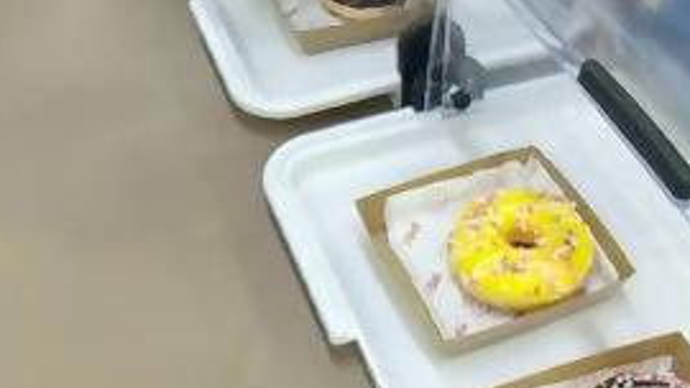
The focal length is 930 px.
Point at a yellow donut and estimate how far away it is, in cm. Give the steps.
Location: (520, 246)
Endpoints: (451, 251), (594, 251)
Apparent size = 594 − 451 = 143 px
Physical size ≈ 9.4 cm
Depth = focal length × physical size / apparent size = 930 × 9.4 / 143 = 61.1 cm
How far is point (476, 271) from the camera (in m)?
0.578
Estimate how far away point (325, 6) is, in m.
0.785
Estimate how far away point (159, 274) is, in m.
0.630
